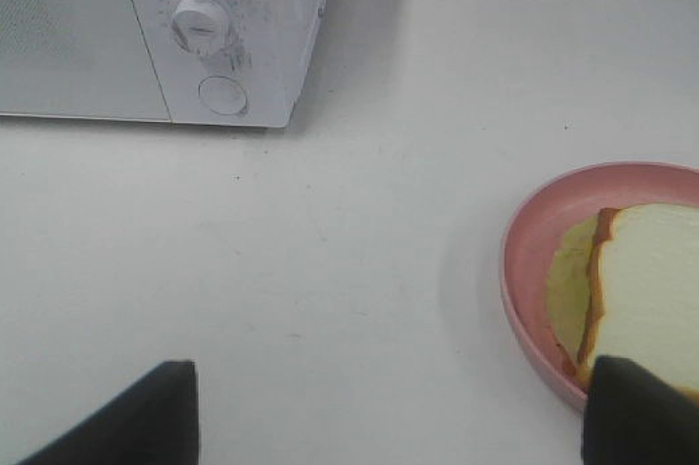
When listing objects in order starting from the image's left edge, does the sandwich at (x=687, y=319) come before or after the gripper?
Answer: after
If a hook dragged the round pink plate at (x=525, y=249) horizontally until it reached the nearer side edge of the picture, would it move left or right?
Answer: right
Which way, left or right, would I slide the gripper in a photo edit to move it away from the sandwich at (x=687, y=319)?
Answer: left
